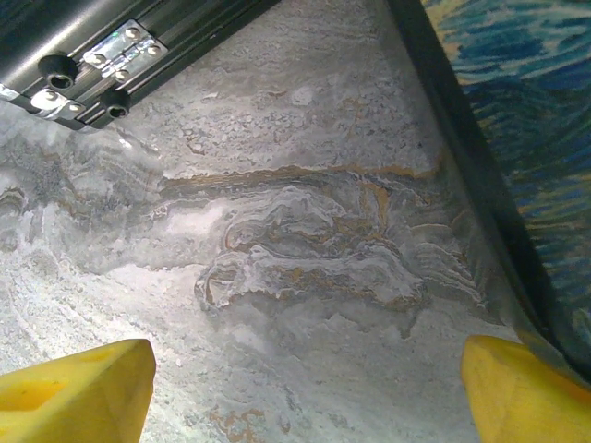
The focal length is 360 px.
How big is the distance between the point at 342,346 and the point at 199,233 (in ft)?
0.290

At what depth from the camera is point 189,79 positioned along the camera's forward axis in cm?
20.2

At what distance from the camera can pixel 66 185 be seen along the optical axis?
0.226 metres

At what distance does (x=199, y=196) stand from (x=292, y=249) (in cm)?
6.0

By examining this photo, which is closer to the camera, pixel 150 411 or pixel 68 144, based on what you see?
pixel 150 411

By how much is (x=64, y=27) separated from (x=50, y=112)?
0.050 metres

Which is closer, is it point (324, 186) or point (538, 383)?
point (538, 383)

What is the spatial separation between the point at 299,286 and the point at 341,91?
9.1 cm

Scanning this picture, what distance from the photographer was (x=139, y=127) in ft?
0.689

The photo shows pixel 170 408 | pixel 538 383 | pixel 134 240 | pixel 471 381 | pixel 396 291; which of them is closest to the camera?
pixel 538 383

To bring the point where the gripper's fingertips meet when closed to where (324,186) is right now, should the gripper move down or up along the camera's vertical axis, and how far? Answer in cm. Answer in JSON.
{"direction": "up", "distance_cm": 5.1}

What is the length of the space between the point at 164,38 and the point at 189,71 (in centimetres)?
3.3

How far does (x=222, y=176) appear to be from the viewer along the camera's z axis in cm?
18.3

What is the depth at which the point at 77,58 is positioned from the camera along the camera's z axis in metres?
0.161

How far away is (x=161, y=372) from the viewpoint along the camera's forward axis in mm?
177

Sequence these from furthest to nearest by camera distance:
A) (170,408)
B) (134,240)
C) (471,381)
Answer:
(134,240) → (170,408) → (471,381)

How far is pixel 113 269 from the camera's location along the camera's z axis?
0.655 feet

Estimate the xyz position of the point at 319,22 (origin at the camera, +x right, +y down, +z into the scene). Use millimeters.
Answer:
(9, -98, 177)

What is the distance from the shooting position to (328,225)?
158 mm

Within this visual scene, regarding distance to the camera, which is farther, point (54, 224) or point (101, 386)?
point (54, 224)

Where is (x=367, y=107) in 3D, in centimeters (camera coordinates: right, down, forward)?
(3.0, -5.1, 16.1)

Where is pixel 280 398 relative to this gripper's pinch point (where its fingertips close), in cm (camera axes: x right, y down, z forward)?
(-1.0, 4.0, 6.1)

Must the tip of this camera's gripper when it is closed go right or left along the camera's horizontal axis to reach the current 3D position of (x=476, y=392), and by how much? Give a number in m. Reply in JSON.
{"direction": "right", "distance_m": 0.041}

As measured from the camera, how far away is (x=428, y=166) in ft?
0.482

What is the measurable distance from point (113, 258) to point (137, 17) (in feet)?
0.404

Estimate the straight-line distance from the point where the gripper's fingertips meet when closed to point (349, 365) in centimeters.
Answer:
6.0

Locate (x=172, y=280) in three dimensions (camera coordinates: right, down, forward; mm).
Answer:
(-65, 30, 184)
